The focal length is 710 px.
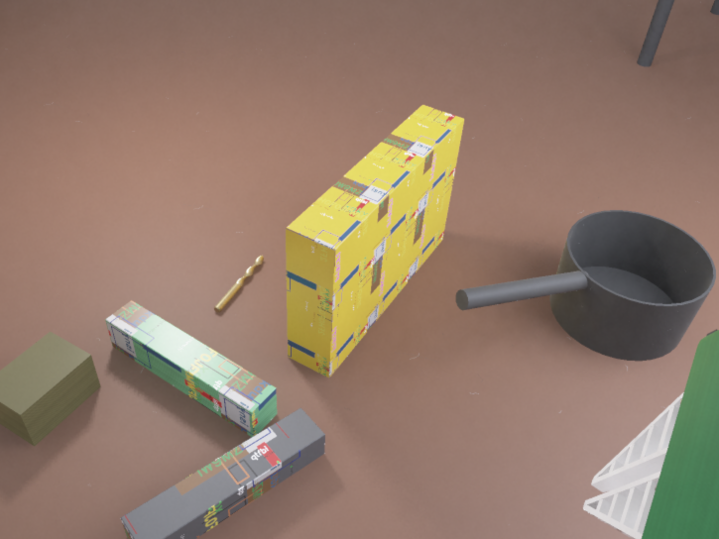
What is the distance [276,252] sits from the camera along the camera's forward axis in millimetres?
944

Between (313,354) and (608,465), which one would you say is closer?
(608,465)

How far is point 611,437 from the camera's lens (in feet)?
2.48

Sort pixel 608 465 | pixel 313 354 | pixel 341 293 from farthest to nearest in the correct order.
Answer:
pixel 313 354
pixel 341 293
pixel 608 465

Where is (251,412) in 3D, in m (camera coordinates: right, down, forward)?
(-0.107, 0.141, 0.697)

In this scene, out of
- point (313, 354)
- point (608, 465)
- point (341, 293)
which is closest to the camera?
point (608, 465)

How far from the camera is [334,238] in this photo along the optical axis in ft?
2.22

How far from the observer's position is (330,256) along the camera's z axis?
2.204ft

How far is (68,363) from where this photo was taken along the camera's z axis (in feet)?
2.36

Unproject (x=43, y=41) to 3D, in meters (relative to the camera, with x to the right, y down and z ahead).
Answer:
(-0.603, -0.435, 1.354)

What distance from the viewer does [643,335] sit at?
80.6 centimetres

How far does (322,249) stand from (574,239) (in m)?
0.38

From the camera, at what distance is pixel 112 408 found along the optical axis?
2.444ft

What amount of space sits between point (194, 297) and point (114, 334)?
0.387 feet

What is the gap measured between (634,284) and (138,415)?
63.5cm

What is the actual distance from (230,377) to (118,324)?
5.77 inches

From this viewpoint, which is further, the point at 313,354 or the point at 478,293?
the point at 313,354

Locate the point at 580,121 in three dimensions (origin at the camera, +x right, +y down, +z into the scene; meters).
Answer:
(0.386, -0.259, 1.245)

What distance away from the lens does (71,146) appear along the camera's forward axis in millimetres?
1100

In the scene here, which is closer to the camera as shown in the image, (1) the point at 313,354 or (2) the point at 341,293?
(2) the point at 341,293

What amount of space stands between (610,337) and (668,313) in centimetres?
7.0

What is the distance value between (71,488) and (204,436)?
5.23 inches

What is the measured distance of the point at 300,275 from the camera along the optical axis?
2.338ft
